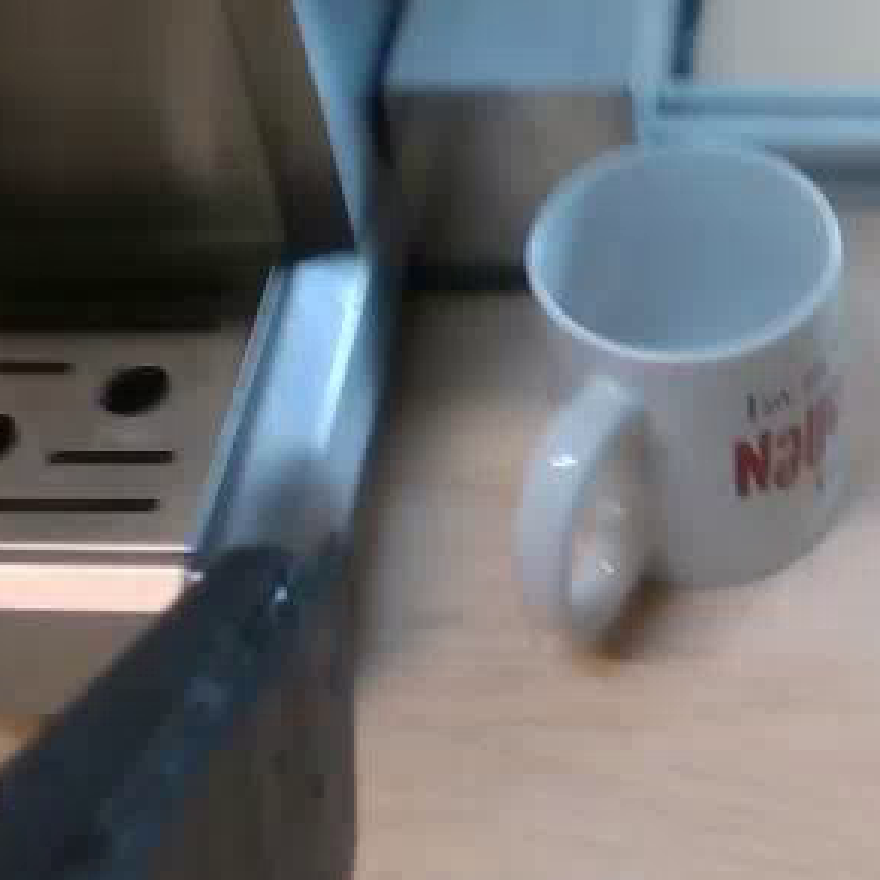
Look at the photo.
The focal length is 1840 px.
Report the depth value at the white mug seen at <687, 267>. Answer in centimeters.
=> About 51.5 centimeters.
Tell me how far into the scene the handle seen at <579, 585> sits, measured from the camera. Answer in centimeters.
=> About 47.4 centimeters.
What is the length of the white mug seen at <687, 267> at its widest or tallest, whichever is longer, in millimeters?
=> About 117 millimeters.
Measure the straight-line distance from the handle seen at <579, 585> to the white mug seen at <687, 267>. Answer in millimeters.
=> About 95 millimeters.
